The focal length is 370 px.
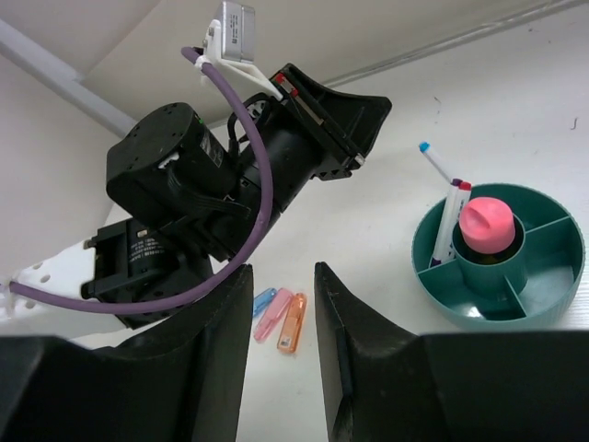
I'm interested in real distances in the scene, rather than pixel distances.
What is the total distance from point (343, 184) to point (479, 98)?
0.246 meters

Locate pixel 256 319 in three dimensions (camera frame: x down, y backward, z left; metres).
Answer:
(0.146, -0.558, 0.061)

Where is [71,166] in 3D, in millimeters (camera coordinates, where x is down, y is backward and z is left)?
(-146, -917, 573)

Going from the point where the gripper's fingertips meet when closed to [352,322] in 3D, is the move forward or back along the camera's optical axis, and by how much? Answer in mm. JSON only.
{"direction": "back", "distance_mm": 64}

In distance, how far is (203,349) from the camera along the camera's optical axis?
0.072 metres

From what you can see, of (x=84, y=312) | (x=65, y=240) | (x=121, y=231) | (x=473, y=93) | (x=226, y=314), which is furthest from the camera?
(x=65, y=240)

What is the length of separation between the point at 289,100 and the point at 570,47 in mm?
508

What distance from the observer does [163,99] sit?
949 millimetres

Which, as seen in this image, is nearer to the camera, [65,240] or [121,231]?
[121,231]

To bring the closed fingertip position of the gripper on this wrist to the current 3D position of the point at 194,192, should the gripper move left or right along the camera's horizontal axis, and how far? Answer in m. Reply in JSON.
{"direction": "left", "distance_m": 0.058}

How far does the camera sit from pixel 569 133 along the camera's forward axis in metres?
0.461

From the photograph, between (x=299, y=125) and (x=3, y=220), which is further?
(x=3, y=220)

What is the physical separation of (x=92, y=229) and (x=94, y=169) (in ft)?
0.533

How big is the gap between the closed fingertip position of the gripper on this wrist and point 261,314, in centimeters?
42.7

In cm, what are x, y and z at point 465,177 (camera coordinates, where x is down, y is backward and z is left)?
(-6.4, -50.3, -23.5)

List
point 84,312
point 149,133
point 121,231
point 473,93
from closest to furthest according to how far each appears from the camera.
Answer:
point 149,133
point 84,312
point 121,231
point 473,93

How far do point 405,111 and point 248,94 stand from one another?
16.62 inches

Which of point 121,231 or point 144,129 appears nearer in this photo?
point 144,129

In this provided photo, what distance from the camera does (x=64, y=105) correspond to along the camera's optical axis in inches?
36.44

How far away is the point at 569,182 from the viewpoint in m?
0.432

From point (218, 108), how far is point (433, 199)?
24.95 inches

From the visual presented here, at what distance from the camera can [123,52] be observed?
812 millimetres

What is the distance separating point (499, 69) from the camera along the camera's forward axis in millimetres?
566

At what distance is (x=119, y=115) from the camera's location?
1.050 m

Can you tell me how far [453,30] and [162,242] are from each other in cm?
66.5

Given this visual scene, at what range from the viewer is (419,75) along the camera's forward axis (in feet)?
2.114

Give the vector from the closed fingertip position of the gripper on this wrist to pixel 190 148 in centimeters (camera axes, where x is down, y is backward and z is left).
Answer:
(-6.2, -5.9, 5.5)
